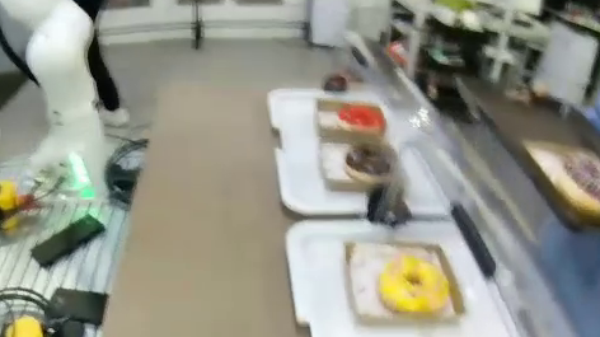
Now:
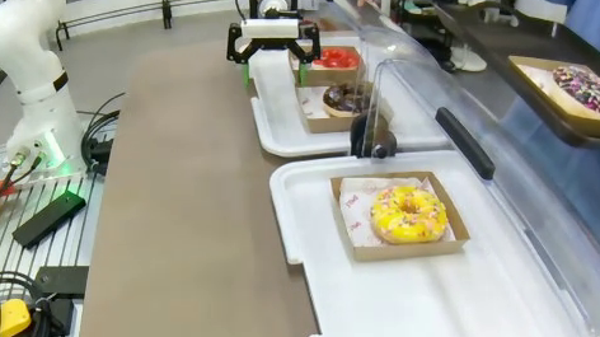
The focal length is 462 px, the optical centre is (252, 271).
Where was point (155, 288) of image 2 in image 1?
[169, 330]
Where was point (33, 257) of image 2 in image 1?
[49, 277]
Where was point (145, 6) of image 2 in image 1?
[178, 24]
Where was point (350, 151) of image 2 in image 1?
[364, 215]
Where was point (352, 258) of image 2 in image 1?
[356, 321]
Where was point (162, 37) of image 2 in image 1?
[191, 57]
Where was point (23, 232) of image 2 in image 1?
[41, 250]
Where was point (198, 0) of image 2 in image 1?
[231, 24]
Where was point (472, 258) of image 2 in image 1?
[467, 334]
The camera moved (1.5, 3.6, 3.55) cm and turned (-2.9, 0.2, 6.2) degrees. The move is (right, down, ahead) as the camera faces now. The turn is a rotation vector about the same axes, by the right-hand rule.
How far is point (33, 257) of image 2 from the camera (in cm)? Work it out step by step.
Match in image 1: (49, 277)
Lens distortion: too large to triangulate
Depth by eye ~ 78.1 cm
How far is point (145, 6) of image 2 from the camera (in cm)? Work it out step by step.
Match in image 1: (178, 24)
Lens distortion: too large to triangulate
Depth by eye ~ 379.7 cm
